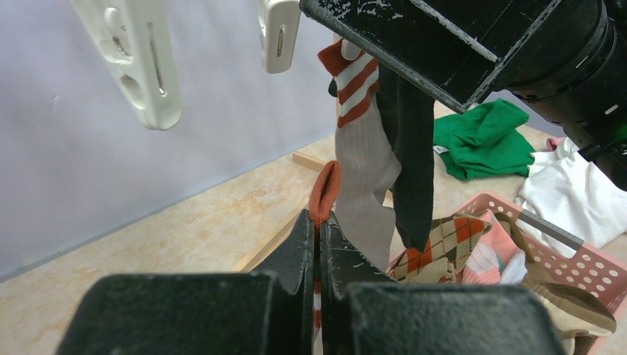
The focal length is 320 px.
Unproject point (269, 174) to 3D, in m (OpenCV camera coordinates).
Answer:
(-0.110, -0.008, 0.716)

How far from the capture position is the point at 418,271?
15.93 inches

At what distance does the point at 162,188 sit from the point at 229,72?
10.83 inches

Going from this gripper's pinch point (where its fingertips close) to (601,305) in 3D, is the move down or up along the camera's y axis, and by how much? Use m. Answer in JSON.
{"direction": "down", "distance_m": 0.122}

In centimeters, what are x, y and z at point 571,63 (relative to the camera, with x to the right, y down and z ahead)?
(12.7, -5.7, 15.8)

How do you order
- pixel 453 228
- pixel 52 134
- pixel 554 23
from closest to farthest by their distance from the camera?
pixel 554 23
pixel 453 228
pixel 52 134

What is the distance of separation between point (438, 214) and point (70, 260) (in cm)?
67.1

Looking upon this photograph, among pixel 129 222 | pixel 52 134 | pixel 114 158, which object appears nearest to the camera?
pixel 52 134

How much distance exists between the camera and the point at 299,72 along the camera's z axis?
70.8cm

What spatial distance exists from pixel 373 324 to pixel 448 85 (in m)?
0.122

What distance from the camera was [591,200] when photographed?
1.714ft

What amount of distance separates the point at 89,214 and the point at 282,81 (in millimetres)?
462

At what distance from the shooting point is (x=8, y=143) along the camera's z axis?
0.486 m

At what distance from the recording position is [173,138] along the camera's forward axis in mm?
623

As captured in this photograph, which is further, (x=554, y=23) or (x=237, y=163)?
(x=237, y=163)

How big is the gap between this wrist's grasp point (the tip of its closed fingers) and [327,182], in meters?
0.019

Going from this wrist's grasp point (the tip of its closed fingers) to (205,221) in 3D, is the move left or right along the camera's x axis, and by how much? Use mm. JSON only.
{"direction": "left", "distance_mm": 220}

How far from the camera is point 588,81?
0.559 feet

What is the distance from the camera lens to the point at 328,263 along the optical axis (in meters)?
0.087

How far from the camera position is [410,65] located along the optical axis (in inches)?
4.97

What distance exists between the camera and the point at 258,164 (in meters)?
0.759

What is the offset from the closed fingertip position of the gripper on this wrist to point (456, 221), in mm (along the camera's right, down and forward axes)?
(181, 38, 268)

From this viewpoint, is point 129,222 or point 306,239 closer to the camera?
point 306,239

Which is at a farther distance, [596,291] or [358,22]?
[596,291]

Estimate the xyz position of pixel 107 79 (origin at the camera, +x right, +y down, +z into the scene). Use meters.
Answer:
(-0.345, -0.160, 0.517)

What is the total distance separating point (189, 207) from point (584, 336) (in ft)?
2.088

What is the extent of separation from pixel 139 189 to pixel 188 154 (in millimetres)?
117
